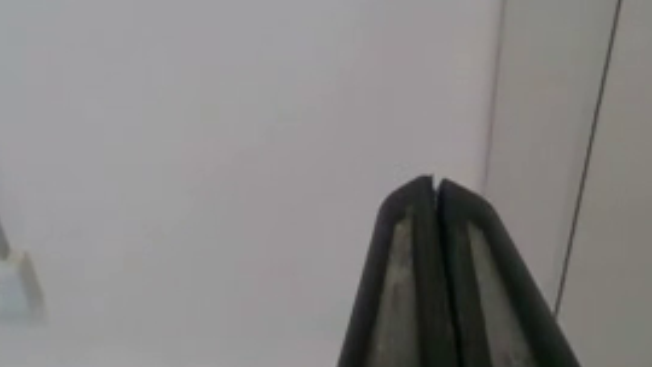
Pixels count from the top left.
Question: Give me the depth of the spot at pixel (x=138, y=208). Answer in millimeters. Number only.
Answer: 811

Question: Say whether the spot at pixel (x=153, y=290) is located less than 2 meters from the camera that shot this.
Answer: Yep

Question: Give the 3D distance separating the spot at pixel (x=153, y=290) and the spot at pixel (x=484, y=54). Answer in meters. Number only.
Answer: 0.436

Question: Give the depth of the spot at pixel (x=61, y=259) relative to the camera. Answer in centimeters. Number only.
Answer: 85.1

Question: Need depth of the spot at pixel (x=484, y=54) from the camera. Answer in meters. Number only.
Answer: 0.704

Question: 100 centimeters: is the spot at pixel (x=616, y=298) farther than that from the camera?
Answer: Nope

